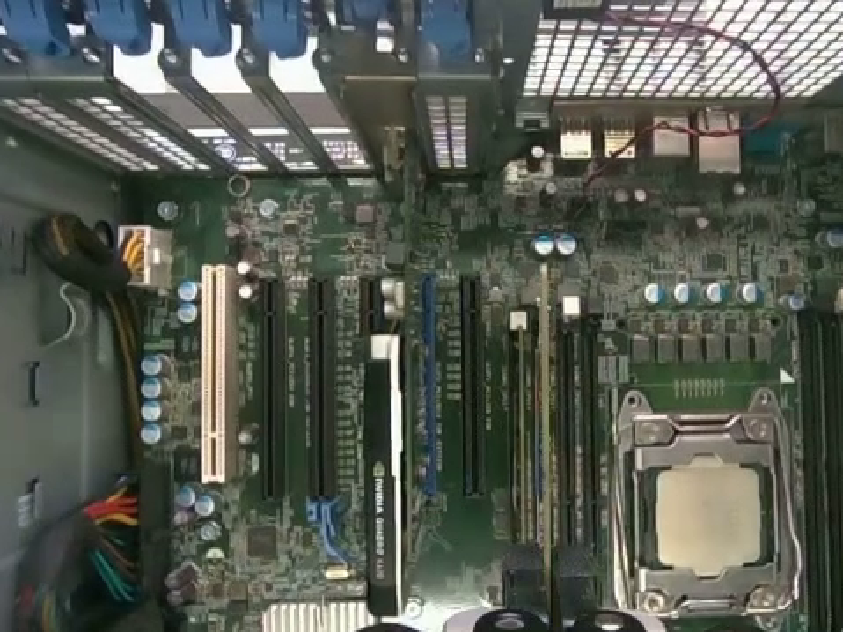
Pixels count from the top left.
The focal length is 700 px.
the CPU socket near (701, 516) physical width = 2.9 in
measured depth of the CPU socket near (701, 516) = 11.2 in
